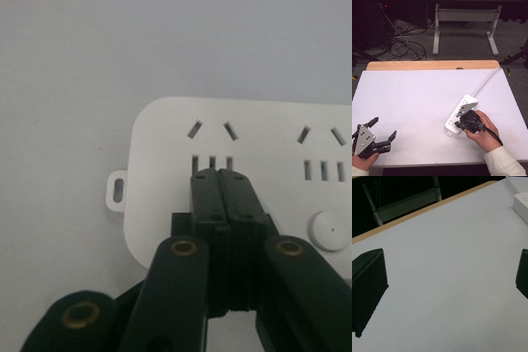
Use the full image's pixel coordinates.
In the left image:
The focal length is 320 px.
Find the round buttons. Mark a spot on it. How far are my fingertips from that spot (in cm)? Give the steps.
Where the fingertips would meet: at (206, 194), depth ~ 11.2 cm
Round buttons: at (329, 229), depth ~ 11.2 cm
Ahead = object depth - fingertip depth = 11.2 - 11.2 = 0.0 cm
Right of the fingertips ~ 4.3 cm
Down from the fingertips ~ 1.2 cm
Straight-line distance = sqrt(ahead**2 + right**2 + down**2) = sqrt(0.0**2 + 4.3**2 + 1.2**2) = 4.5 cm
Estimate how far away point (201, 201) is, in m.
0.08
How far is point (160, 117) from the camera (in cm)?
12.3
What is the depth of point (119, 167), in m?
0.15
